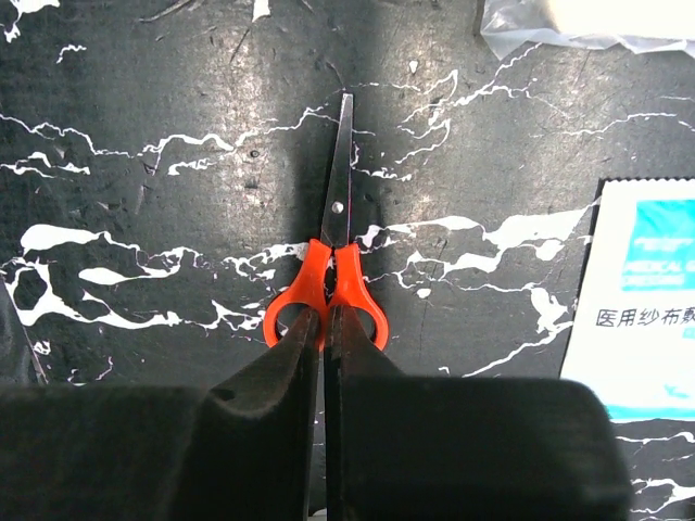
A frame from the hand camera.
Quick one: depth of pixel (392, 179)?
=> 5.1 inches
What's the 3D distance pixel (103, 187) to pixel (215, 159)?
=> 1.5 inches
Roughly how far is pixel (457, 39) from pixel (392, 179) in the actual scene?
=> 1.6 inches
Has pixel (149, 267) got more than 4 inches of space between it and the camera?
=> yep
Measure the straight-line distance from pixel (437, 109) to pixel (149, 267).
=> 4.2 inches
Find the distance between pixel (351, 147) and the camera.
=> 5.0 inches
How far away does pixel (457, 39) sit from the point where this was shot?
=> 4.5 inches
